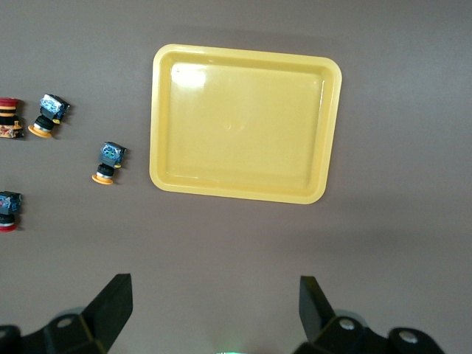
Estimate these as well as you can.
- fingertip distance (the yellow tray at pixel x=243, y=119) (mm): 415
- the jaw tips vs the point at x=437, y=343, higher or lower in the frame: higher
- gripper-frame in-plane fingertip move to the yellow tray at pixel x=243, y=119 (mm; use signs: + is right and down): 26, -125
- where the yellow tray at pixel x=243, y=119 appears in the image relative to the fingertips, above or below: above
